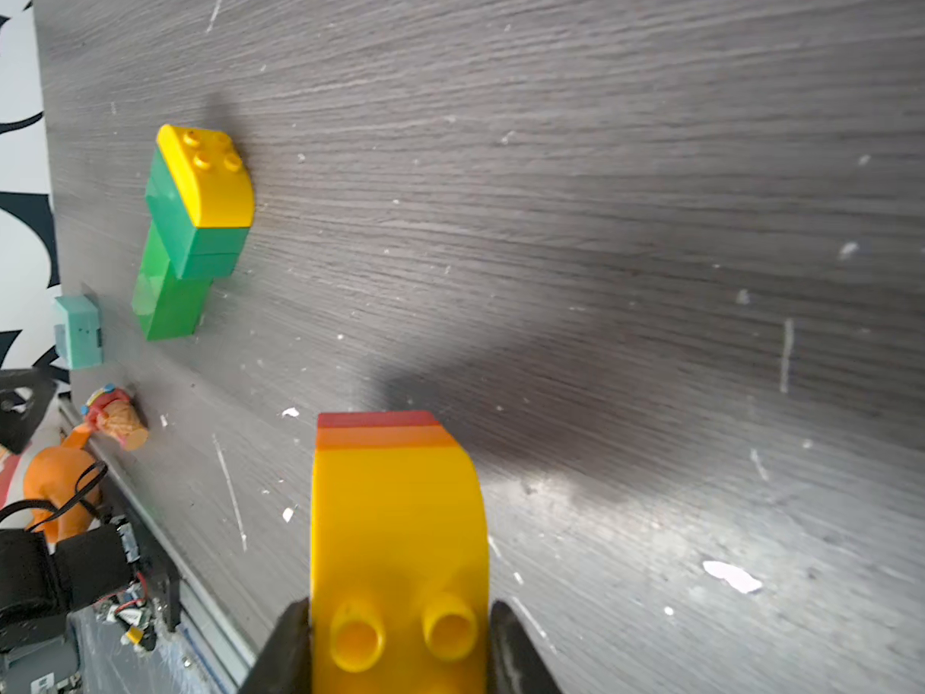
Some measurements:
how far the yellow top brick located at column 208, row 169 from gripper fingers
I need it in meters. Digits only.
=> 0.242
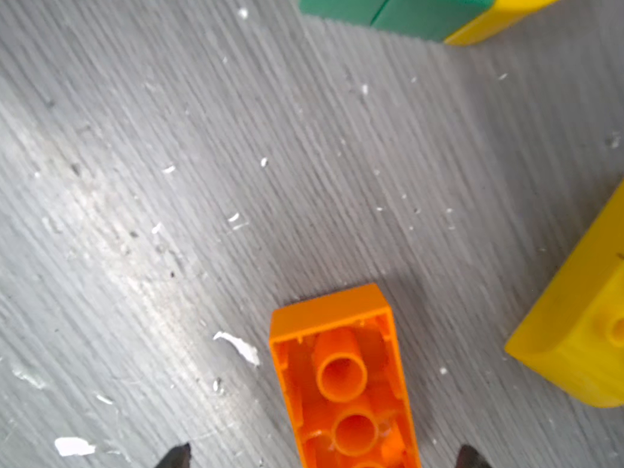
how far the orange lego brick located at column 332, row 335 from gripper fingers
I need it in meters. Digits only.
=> 0.028
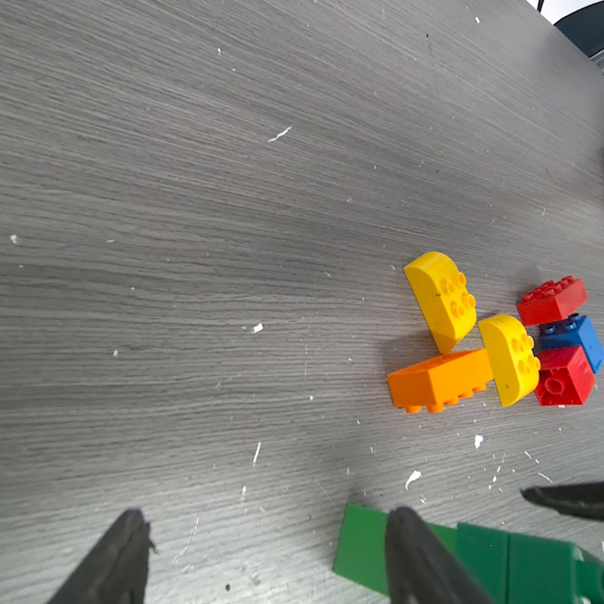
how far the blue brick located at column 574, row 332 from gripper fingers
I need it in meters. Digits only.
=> 0.372
